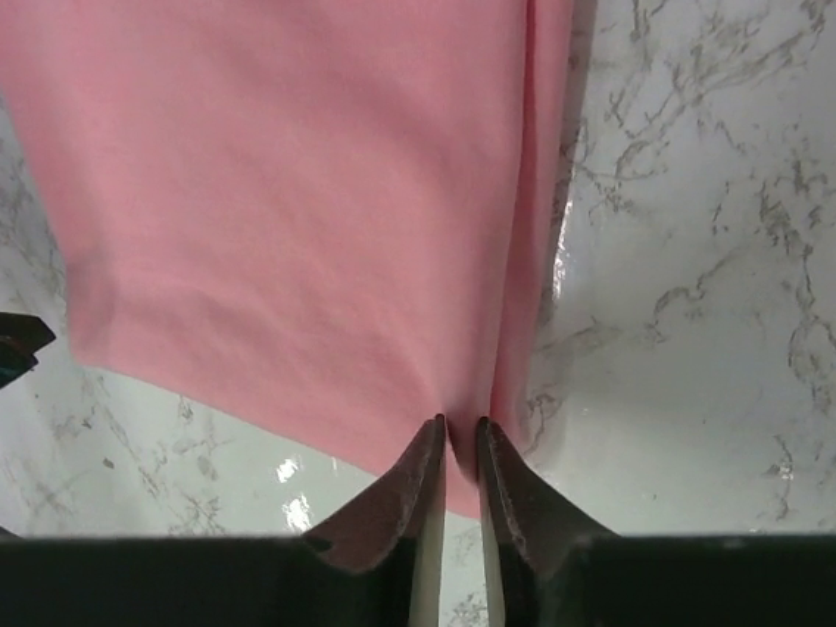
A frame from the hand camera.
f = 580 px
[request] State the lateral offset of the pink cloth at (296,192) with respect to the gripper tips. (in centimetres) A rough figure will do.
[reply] Left 4 cm.
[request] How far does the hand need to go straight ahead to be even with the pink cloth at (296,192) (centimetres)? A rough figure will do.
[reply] 6 cm.
